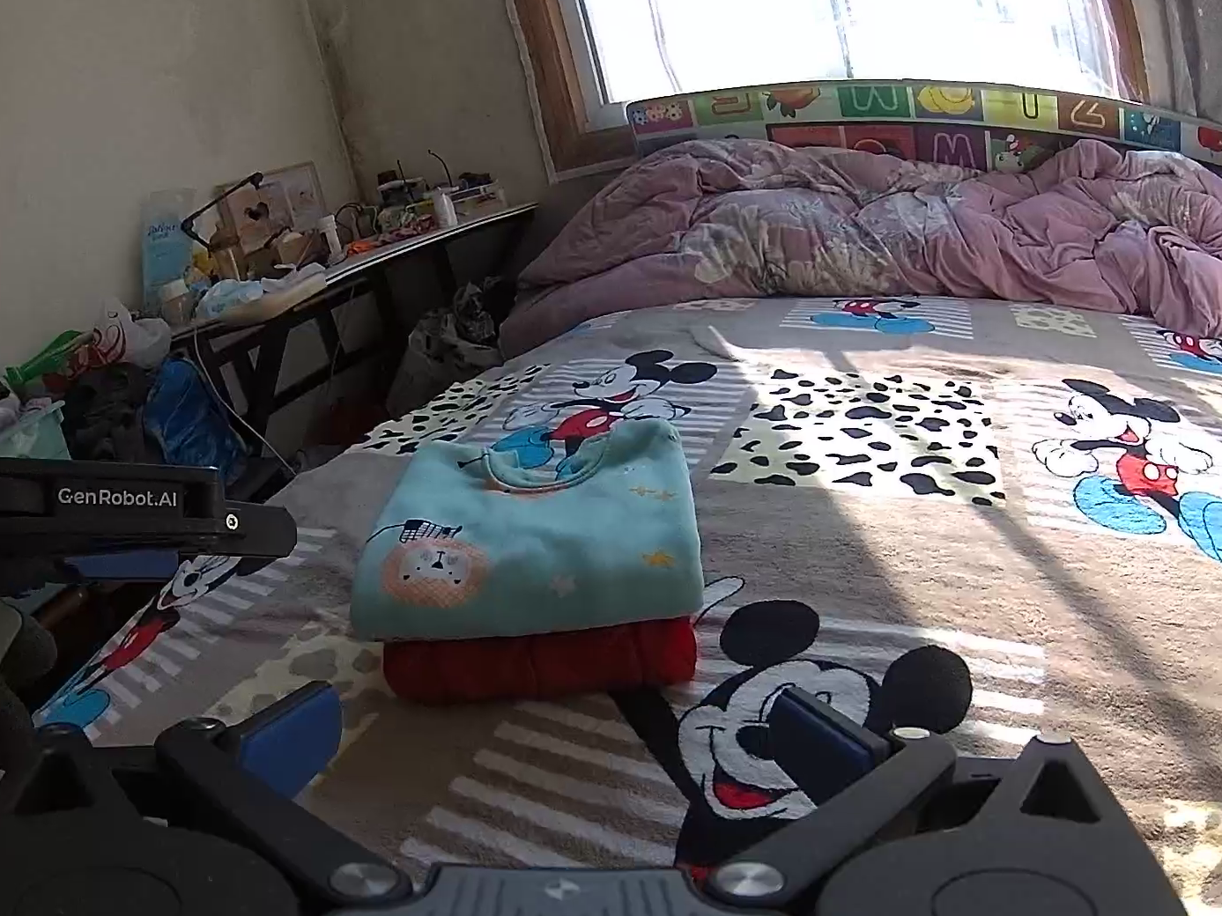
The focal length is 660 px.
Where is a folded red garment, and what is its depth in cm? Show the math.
Pixel: (538, 661)
Edges: (386, 679), (696, 650)
Size in pixels = √((696 - 386)² + (679 - 650)²) = 311 px
Physical size ≈ 18.7 cm
Depth = focal length · physical size / size in pixels = 660 · 18.7 / 311 = 39.7 cm
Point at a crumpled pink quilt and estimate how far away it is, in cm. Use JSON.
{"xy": [917, 221], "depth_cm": 97.7}
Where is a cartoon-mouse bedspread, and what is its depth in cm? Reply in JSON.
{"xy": [917, 573], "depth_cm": 40.1}
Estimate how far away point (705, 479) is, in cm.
58.0
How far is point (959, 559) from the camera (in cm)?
40.0
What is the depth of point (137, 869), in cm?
5.0
